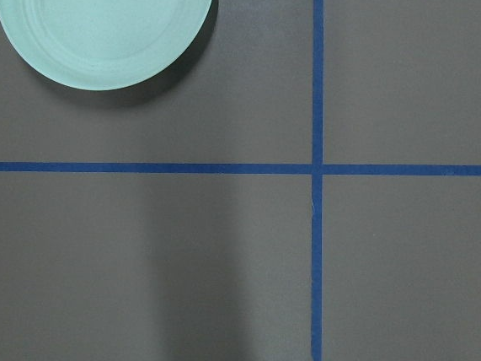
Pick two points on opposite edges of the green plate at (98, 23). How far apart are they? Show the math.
Actual size ≈ 20.7 cm
Edge pixels: (2, 23), (202, 23)
Apparent size = 202 − 2 = 200 px
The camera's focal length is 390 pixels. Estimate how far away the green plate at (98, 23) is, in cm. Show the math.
Distance = focal length × actual size / apparent size = 390 × 20.7 / 200 = 40.4 cm
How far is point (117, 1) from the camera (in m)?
0.409
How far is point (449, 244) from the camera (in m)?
0.370
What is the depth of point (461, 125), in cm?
37.0
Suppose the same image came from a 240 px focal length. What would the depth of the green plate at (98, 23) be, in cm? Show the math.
Distance = focal length × actual size / apparent size = 240 × 20.7 / 200 = 24.8 cm
